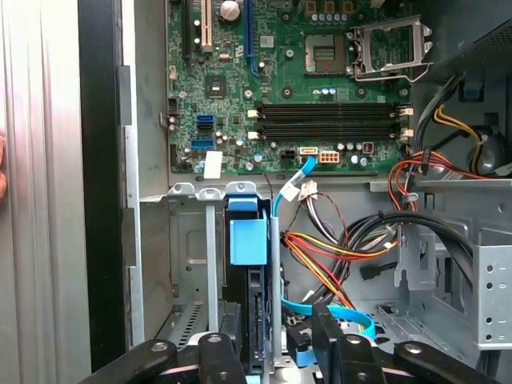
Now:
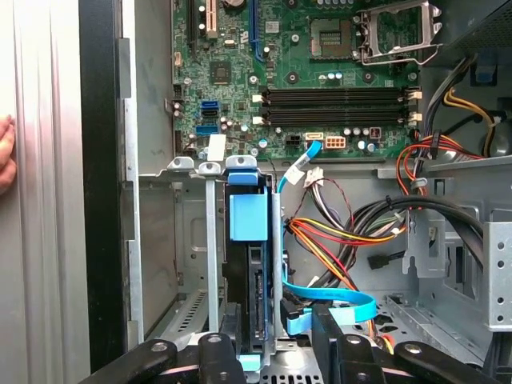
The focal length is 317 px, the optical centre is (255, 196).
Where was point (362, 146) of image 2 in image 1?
[355, 161]
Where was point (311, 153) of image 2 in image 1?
[306, 169]
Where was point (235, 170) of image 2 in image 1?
[235, 195]
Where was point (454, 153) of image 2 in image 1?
[443, 168]
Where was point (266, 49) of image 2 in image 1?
[261, 64]
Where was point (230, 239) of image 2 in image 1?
[231, 264]
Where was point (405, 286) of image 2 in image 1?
[396, 296]
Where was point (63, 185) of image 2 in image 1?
[56, 197]
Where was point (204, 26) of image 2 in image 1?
[199, 40]
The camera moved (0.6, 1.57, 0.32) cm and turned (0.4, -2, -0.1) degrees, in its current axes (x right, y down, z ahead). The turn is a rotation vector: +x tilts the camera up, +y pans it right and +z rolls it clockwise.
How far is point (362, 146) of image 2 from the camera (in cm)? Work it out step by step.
In image 1: (355, 161)
Lens distortion: small
Corrected for the turn = (355, 161) rotated by (-0.4, 2, 0.1) degrees = (367, 163)
Disparity in y = 163 - 146 = 17 px
Pixels from centre = 163 - 196 = -33 px
Depth = (focal length * move down - pixels from centre * move ahead) / disparity = (317 * 1.57 - (-33) * 0.32) / 17 = (497.69 - (-10.56)) / 17 = 508.25 / 17 = 29.9 cm
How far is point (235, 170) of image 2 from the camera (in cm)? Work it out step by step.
In image 1: (235, 195)
Lens distortion: small
Corrected for the turn = (235, 195) rotated by (-0.4, 2, 0.1) degrees = (246, 197)
Disparity in y = 197 - 170 = 27 px
Pixels from centre = 197 - 196 = 1 px
Depth = (focal length * move down - pixels from centre * move ahead) / disparity = (317 * 1.57 - 1 * 0.32) / 27 = (497.69 - 0.32) / 27 = 497.37 / 27 = 18.4 cm
